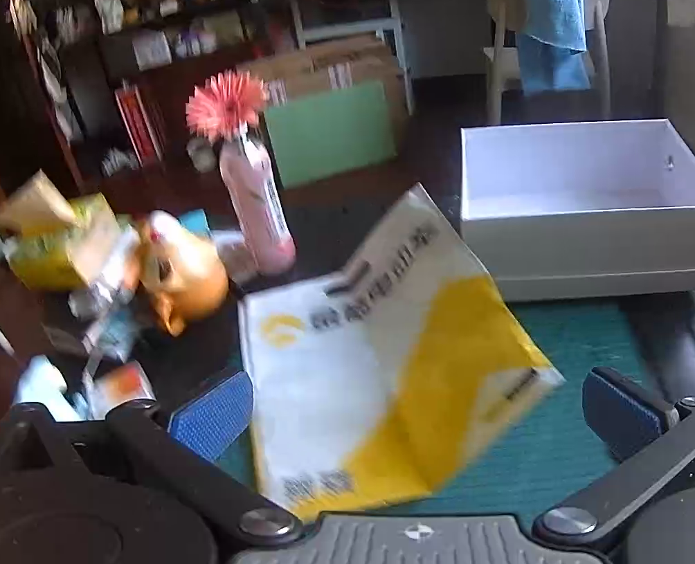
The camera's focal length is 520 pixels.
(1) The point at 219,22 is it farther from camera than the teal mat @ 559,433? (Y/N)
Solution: Y
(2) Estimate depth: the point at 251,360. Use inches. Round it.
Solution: Around 23 in.
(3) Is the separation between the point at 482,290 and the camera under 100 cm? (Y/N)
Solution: Y
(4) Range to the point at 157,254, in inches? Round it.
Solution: About 24 in from the camera.
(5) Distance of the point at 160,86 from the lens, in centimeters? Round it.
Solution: Depth: 211 cm.
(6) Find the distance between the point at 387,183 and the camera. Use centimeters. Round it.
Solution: Estimated at 181 cm.
